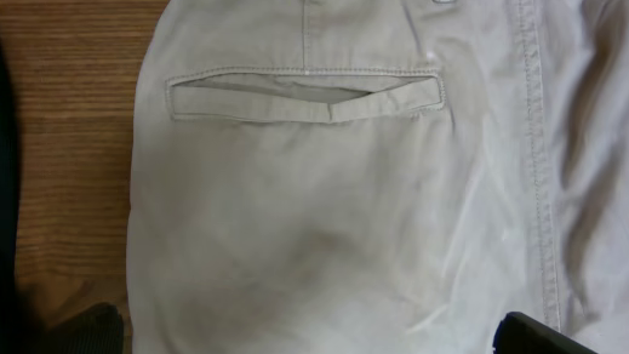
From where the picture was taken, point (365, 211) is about 23.6 cm away.
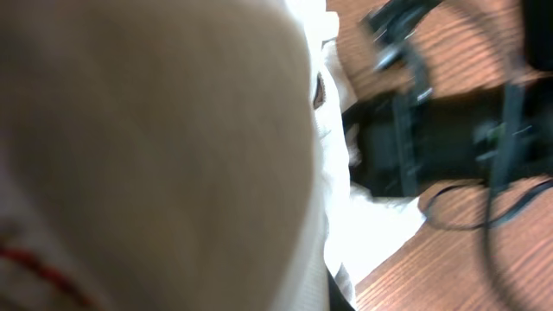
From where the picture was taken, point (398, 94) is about 16.6 cm away.
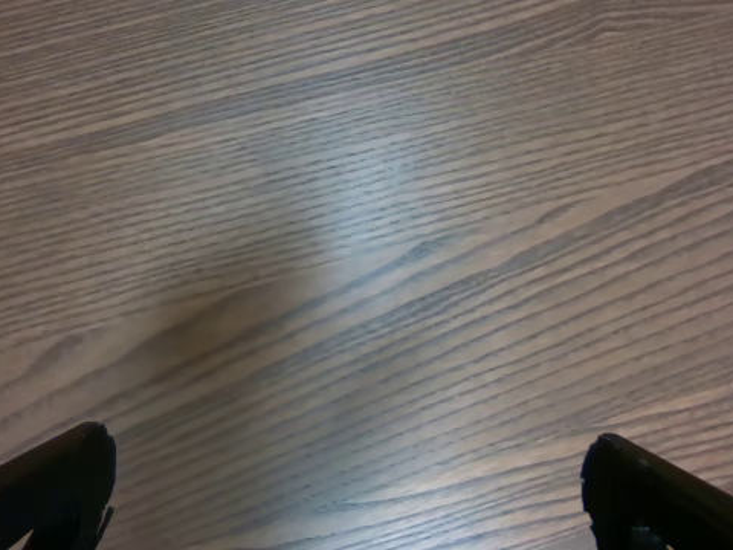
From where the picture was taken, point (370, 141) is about 24.9 cm away.
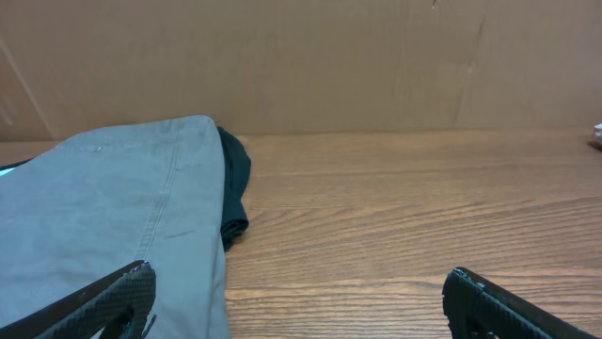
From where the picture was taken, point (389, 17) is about 51.7 cm away.
